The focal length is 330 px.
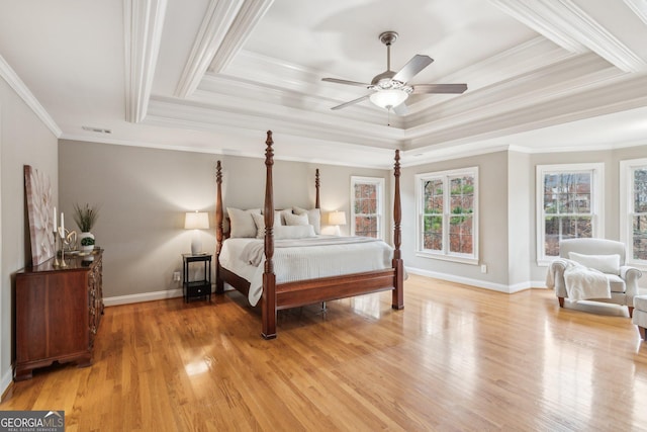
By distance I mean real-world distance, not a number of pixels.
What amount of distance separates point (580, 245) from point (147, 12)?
18.8ft

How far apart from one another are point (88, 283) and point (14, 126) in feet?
4.45

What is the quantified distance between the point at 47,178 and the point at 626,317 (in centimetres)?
676

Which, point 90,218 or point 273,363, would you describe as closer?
point 273,363

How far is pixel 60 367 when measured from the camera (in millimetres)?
2771

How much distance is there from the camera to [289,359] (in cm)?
292

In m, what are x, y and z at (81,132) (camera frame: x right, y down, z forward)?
(-3.02, -1.05, 4.14)

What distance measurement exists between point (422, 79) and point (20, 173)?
403cm

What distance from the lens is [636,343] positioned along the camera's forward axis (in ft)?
10.5

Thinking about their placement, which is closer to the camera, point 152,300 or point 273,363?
point 273,363

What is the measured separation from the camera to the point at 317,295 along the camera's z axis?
3.72m

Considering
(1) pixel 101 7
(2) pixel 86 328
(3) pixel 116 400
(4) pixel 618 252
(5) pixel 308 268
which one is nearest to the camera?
(1) pixel 101 7

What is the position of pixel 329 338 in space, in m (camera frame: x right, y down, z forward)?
(0.06, 1.25, 3.40)

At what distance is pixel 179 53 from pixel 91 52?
0.62 metres

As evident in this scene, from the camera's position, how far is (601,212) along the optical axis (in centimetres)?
516

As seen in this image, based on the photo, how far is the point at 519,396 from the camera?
2312 mm

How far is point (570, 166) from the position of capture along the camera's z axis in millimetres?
5297

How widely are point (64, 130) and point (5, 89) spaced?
1856mm

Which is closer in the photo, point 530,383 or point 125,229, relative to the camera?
point 530,383

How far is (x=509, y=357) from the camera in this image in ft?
9.59

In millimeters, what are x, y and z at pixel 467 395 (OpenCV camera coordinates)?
(1014, 1260, 2340)

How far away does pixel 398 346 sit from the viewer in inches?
125

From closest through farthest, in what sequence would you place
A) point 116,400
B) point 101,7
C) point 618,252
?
point 101,7
point 116,400
point 618,252
